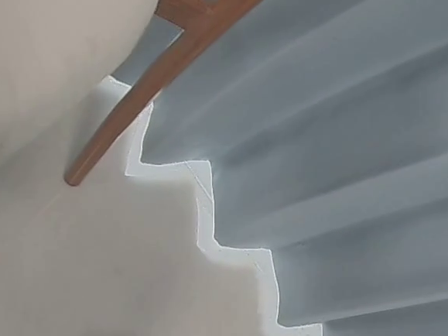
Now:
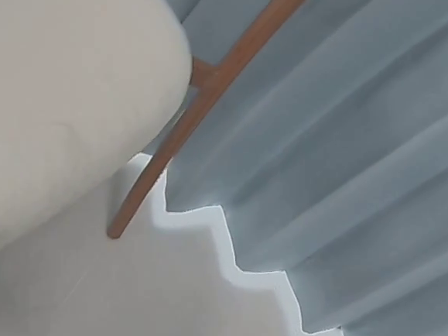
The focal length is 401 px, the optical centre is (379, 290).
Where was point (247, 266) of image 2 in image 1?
[228, 241]
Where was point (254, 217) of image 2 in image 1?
[247, 186]
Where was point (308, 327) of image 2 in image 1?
[284, 320]
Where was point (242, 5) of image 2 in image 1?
out of view
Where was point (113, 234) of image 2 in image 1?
[71, 180]
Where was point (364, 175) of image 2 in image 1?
[386, 175]
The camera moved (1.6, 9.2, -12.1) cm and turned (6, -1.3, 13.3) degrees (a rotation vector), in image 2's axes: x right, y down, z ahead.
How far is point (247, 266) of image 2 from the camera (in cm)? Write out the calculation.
Same point in image 1: (228, 241)
Lens distortion: too large to triangulate
Depth ≈ 77.7 cm
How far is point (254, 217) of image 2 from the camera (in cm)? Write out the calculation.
Same point in image 1: (247, 186)
Lens distortion: too large to triangulate
Depth ≈ 74.4 cm
